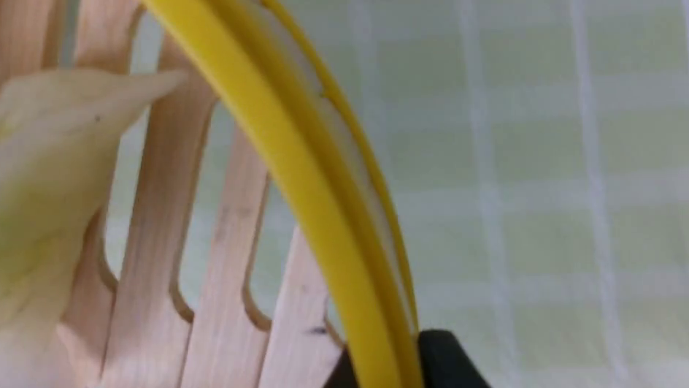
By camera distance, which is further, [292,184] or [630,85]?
[630,85]

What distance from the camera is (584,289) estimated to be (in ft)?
0.864

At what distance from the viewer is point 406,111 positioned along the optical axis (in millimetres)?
270

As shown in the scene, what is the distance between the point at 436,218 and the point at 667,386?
11.4 centimetres

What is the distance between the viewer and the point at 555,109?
26.2cm

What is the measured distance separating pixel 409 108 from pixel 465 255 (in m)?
0.064

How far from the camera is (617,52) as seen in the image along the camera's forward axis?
0.844 feet

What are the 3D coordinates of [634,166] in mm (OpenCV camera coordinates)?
(115, -11, 258)

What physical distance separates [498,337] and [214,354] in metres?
0.172

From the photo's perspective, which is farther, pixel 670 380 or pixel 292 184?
pixel 670 380

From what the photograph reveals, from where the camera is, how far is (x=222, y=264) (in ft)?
0.395

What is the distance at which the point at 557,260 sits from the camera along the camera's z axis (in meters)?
0.265

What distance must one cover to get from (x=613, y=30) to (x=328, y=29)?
0.113 meters

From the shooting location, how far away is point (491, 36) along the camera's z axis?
10.37 inches

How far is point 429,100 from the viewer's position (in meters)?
0.268

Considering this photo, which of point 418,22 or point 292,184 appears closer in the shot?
point 292,184

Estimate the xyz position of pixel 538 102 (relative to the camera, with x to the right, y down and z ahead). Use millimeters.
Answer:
(77, -36, 262)

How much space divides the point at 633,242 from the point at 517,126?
0.066 metres

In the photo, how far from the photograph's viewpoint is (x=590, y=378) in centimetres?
26.4

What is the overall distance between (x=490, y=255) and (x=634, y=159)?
68 mm

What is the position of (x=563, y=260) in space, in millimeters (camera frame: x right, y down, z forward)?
(89, 27, 264)
